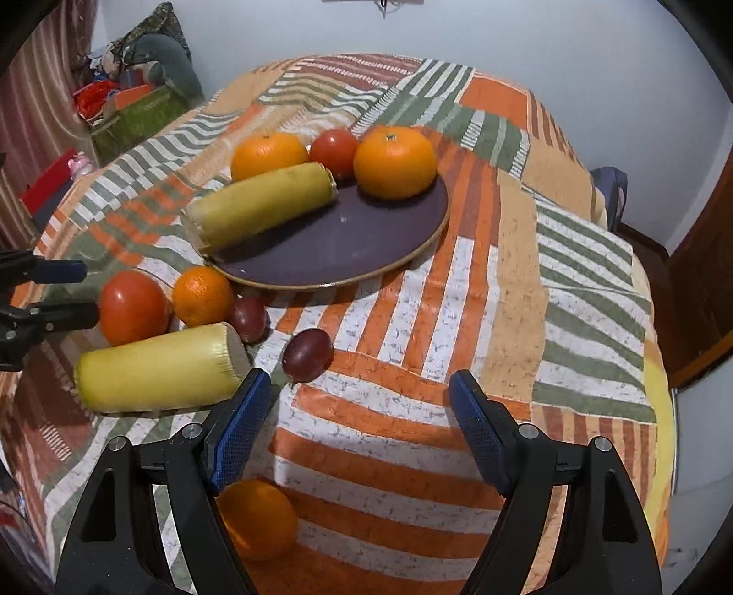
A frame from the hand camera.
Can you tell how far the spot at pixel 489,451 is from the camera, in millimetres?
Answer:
Approximately 70 mm
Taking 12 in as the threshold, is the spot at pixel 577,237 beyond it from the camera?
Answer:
No
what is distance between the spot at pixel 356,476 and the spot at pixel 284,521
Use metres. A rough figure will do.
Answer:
Approximately 0.04 m
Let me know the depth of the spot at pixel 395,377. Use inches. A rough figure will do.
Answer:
Approximately 5 in
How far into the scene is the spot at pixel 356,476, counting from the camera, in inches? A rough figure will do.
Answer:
Approximately 4 in
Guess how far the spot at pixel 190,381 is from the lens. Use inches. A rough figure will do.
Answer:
Approximately 4 in
